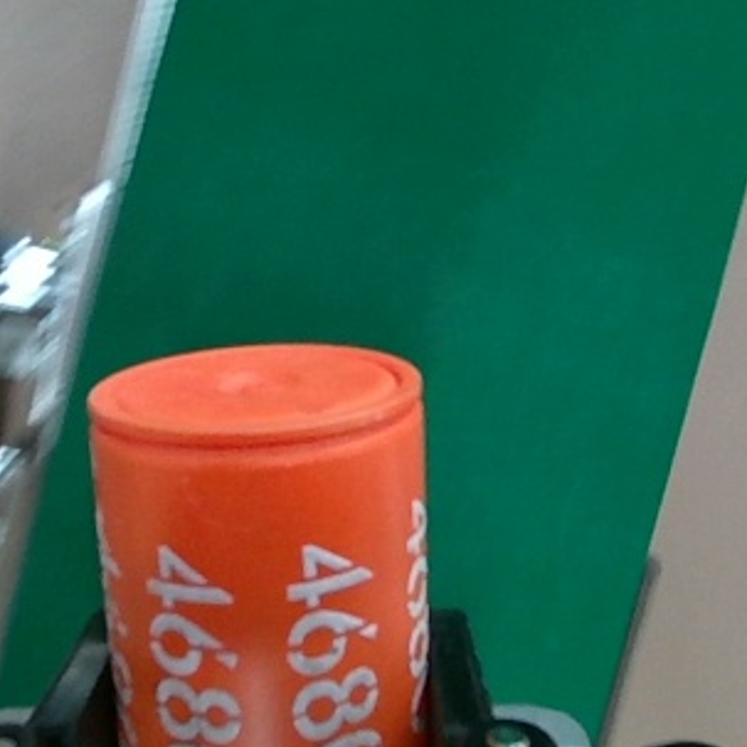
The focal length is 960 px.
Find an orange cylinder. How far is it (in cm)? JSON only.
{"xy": [260, 472], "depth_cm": 11.9}
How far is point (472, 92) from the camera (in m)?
0.211
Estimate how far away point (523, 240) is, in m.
0.219
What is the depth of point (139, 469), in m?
0.123
